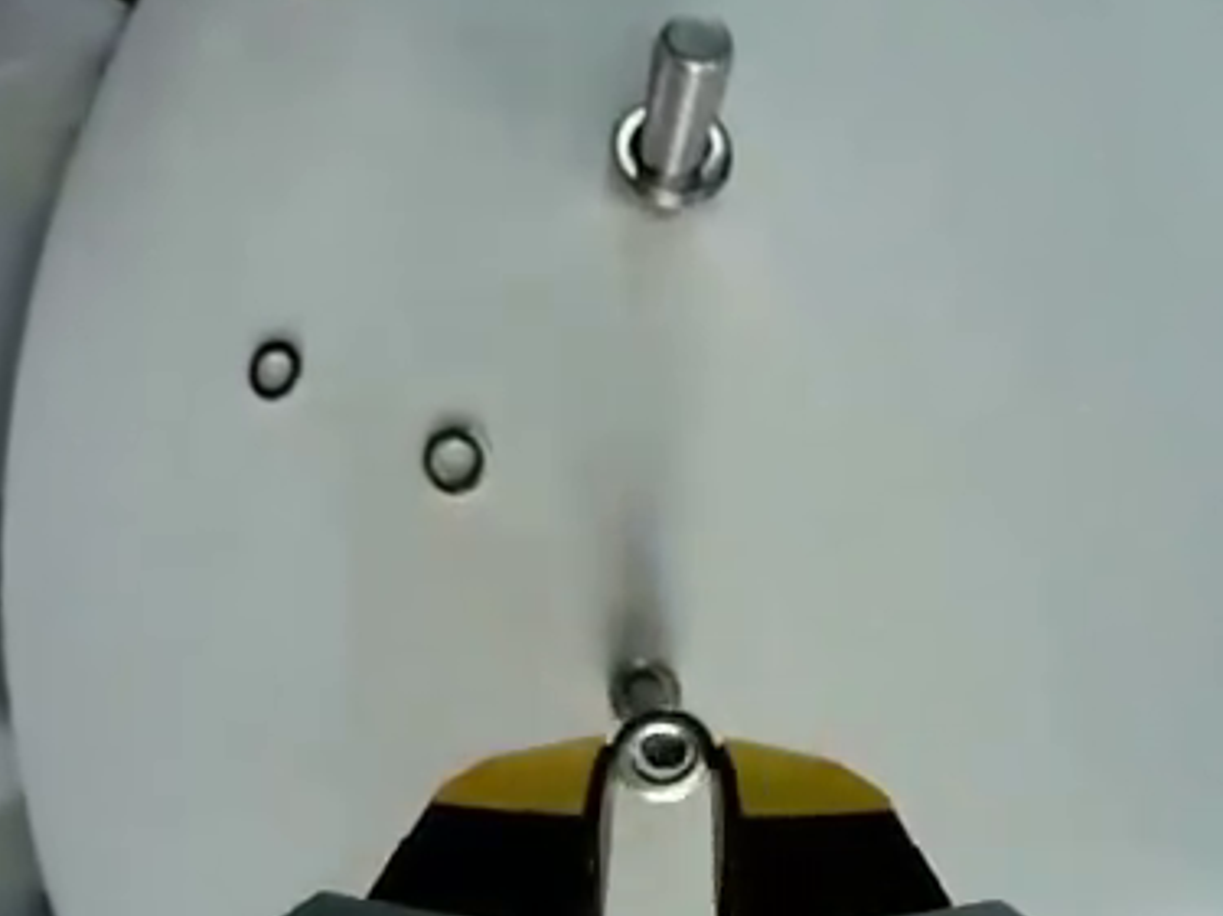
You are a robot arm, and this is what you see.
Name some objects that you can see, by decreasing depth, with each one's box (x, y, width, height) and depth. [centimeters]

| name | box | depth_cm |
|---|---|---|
| silver metal cylinder | [610, 658, 72, 66] | 17.9 |
| silver metal cylinder | [636, 16, 98, 176] | 14.3 |

